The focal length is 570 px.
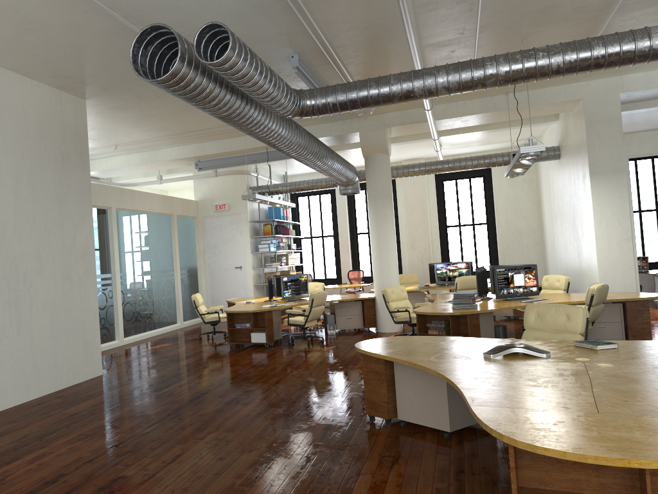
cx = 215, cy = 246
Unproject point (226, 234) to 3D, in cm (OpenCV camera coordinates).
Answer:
(33, -36, 1634)

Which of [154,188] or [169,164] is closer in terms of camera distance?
[169,164]

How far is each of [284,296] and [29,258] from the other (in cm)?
588

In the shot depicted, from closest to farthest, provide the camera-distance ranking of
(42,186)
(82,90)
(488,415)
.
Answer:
(488,415), (42,186), (82,90)

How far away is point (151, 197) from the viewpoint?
14.1 meters

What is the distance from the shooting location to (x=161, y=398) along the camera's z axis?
7215 mm

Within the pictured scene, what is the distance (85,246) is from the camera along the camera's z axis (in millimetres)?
8965

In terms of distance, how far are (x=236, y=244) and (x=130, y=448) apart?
36.7 ft

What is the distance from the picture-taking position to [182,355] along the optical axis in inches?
415

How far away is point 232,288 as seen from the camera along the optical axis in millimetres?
16262

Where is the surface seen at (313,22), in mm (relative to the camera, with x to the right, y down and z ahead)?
(1143, -2618, 6642)

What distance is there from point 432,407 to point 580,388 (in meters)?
1.66

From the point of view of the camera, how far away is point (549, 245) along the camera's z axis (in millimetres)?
15288

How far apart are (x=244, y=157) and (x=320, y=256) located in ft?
41.3

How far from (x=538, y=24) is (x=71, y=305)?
743cm

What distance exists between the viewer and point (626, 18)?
24.0 ft

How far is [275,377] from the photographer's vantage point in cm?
805

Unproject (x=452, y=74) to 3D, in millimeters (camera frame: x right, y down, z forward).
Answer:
(2605, -1892, 6250)

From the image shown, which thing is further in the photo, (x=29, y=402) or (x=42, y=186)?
(x=42, y=186)

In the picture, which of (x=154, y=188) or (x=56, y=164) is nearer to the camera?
(x=56, y=164)

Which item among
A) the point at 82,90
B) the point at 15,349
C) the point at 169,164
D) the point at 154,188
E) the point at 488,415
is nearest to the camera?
the point at 488,415

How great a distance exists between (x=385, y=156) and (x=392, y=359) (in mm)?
7648

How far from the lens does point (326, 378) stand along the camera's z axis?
7.74m
